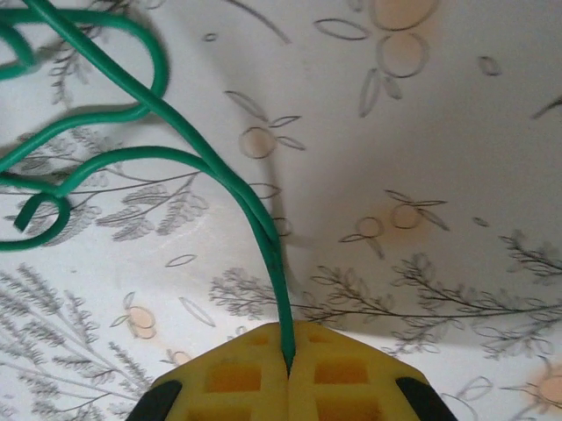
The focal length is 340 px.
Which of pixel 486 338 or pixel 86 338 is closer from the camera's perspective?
pixel 486 338

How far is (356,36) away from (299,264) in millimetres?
57

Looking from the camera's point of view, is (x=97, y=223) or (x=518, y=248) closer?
(x=518, y=248)

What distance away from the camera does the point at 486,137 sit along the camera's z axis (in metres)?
0.073

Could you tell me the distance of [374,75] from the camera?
0.073m

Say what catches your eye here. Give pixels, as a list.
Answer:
- green cable (220, 170)

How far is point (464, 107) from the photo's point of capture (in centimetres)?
7.2

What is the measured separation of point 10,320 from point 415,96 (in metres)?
0.157

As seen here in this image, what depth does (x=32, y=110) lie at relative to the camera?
0.303 feet

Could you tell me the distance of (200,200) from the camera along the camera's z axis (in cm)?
9.2

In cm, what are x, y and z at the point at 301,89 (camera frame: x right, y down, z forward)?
(0.4, -2.7, 7.7)

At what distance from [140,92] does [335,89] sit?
4.3 centimetres

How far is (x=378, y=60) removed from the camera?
0.071m

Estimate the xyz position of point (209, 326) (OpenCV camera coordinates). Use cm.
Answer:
(-2.4, 3.7, 10.9)

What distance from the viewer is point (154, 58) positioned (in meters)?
0.080

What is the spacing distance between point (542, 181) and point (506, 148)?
11 millimetres

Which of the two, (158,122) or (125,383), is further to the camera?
(125,383)

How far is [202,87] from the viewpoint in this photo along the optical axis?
0.081m
